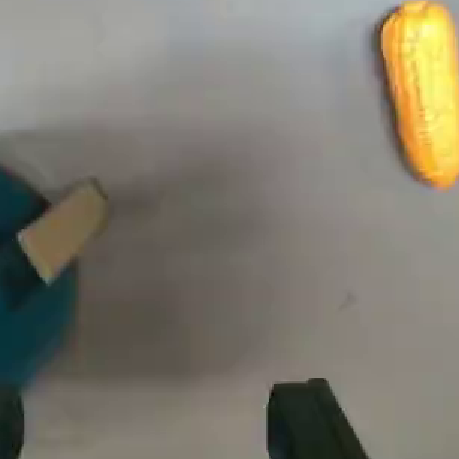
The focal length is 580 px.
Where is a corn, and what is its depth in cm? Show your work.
Location: (420, 41)
Edge pixels: (413, 1), (439, 188)
Size in pixels = √((439 − 413)² + (188 − 1)²) = 189 px
Actual size ≈ 13.3 cm
Depth = focal length × actual size / size in pixels = 580 × 13.3 / 189 = 40.8 cm
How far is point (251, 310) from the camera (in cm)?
49.8
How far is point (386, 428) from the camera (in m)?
0.517
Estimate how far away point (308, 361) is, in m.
0.506
